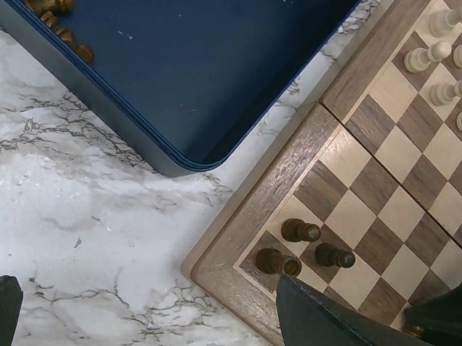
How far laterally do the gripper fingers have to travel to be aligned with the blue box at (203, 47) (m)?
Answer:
Looks like 0.032 m to the right.
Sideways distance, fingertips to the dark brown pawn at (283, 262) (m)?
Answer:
Estimate: 0.077 m to the right.
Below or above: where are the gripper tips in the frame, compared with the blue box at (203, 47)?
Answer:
The gripper tips appear below the blue box at (203, 47) in the frame.
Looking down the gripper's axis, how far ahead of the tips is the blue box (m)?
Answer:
It's 0.195 m.
